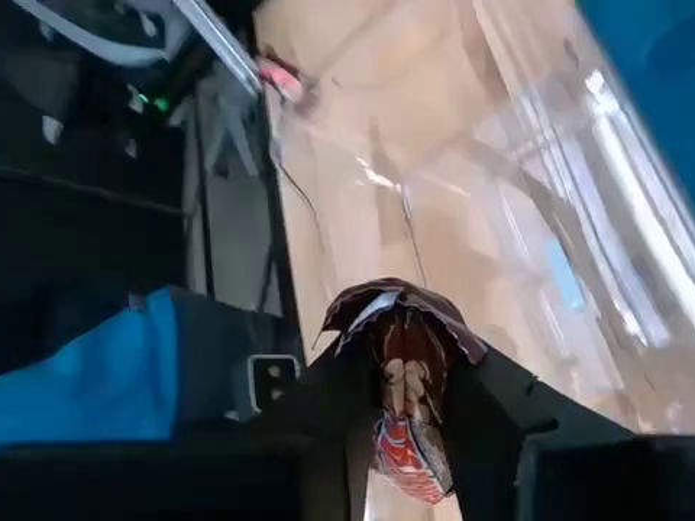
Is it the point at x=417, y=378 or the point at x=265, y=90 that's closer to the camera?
point at x=417, y=378
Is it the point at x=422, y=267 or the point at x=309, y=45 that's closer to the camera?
point at x=422, y=267
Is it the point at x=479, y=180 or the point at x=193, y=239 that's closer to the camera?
point at x=479, y=180
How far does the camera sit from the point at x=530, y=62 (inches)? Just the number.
11.2
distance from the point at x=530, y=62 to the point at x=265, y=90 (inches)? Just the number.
12.0
